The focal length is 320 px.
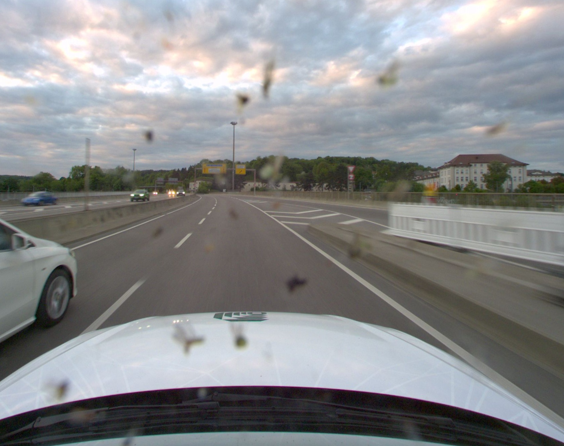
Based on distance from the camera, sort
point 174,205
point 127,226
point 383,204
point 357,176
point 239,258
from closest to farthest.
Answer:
point 239,258
point 127,226
point 383,204
point 174,205
point 357,176

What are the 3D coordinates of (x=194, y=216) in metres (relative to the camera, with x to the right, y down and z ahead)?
(-5.19, -0.34, 18.53)

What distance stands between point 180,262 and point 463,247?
6.41 m

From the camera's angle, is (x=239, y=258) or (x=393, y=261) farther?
(x=239, y=258)

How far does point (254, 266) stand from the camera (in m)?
6.71

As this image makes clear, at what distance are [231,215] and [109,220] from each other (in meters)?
7.25

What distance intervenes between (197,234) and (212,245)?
2361mm

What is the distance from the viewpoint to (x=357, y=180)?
32.1 m

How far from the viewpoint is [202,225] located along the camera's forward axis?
14228mm

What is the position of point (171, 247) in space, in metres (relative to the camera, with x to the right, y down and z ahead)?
(-3.07, 0.66, 8.69)

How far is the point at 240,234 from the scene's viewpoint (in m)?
11.4

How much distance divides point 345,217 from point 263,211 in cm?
663

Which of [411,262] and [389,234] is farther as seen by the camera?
[389,234]

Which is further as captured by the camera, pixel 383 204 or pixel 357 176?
pixel 357 176

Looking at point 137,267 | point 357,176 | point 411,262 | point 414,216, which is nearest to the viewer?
point 411,262

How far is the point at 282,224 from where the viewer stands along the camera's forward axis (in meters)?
14.5

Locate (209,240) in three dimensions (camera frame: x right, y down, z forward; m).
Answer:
(-2.30, 0.53, 9.99)

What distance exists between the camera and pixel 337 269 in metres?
6.51

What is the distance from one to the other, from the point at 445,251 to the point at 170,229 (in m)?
9.60

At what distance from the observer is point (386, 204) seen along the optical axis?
1011 inches

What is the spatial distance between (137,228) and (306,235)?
722 centimetres

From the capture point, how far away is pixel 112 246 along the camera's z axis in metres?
8.72

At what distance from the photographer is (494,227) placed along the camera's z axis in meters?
7.44
